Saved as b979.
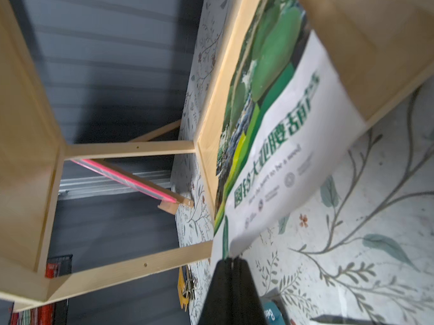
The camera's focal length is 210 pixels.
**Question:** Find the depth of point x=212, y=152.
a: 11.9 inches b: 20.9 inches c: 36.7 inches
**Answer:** a

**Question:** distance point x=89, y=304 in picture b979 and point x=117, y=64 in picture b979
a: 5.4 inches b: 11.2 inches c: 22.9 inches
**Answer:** c

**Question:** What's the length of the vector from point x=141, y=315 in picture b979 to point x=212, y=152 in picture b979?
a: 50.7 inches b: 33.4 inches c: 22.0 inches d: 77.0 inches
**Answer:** c

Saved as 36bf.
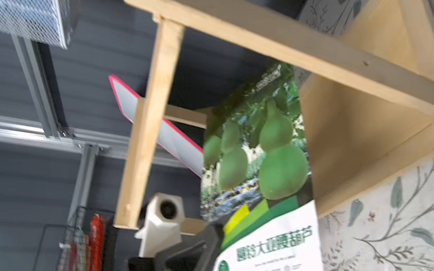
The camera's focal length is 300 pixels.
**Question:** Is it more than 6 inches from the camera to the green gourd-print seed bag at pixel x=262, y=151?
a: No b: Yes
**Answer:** b

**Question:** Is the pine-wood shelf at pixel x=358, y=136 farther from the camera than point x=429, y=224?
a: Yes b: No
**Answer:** a

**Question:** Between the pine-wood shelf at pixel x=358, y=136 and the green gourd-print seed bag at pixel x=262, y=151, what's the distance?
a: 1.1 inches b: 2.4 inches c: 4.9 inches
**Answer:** c

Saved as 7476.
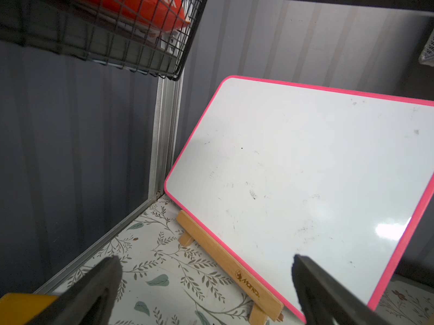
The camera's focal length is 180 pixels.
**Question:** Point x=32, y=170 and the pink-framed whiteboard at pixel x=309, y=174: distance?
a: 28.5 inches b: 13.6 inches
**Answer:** b

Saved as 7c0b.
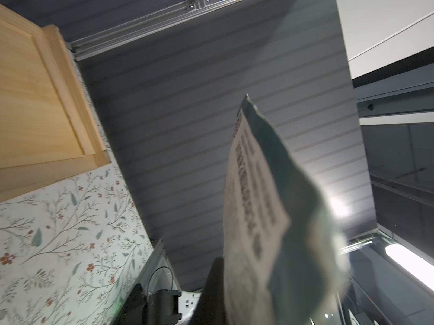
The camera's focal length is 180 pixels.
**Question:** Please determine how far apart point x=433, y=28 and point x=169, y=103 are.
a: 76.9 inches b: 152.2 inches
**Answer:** a

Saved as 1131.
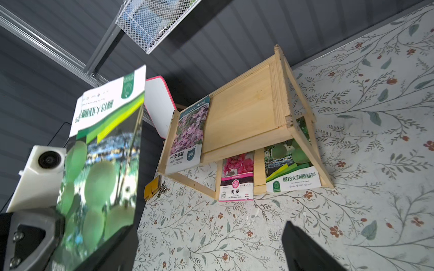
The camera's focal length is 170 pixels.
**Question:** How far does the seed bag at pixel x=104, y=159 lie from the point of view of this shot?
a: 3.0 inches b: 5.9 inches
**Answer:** b

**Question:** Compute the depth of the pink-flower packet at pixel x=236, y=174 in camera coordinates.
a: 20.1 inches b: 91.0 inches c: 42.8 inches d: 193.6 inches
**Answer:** a

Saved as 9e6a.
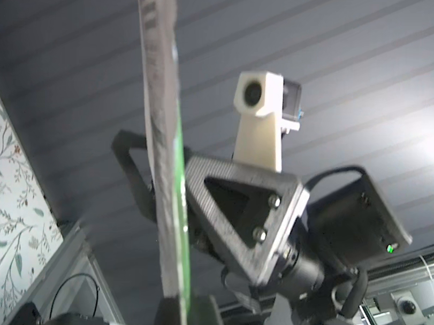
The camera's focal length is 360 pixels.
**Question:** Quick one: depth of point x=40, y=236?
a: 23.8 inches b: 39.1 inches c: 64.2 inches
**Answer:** a

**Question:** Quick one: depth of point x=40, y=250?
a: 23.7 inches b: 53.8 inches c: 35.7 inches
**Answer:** a

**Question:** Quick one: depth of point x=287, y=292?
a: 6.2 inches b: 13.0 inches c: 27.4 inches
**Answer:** b

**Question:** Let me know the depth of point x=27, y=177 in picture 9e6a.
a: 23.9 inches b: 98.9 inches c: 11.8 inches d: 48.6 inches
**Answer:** a

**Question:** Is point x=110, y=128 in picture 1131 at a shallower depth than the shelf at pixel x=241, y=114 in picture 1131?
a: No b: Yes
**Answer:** b

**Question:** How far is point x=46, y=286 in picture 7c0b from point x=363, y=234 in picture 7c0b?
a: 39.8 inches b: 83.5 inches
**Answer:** a

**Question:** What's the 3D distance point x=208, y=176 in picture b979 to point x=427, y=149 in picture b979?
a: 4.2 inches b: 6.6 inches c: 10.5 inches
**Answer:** c

